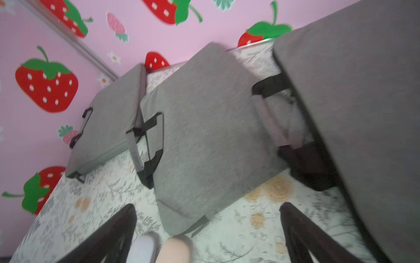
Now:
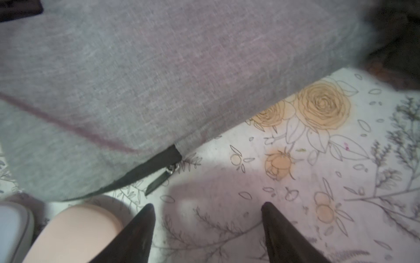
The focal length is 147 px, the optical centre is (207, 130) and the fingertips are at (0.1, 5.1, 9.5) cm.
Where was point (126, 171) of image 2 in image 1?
[190, 225]
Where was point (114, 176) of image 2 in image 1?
[187, 227]
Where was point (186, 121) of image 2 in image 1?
[208, 206]
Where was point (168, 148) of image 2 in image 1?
[203, 216]
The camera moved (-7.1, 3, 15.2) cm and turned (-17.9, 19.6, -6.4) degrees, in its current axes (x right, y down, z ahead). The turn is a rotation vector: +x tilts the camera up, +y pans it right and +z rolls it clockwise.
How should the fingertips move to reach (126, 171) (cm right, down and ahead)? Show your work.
Match in image 1: (190, 225)
Lens distortion: small
Without the rotation = (190, 225) rotated by (17.9, -19.6, 6.4) degrees = (133, 170)
Parallax in x = 133 − 126 = 7 px, too small to triangulate
Depth by eye ≈ 8.2 cm
Right of the camera ≈ -4.5 cm
Down from the camera ≈ 2.1 cm
From the fingertips = (right, down, depth) − fingertips = (-4.5, 2.1, 8.2) − (0.1, 5.1, 9.5) = (-4.6, -3.0, -1.3) cm
Between the fingers? no
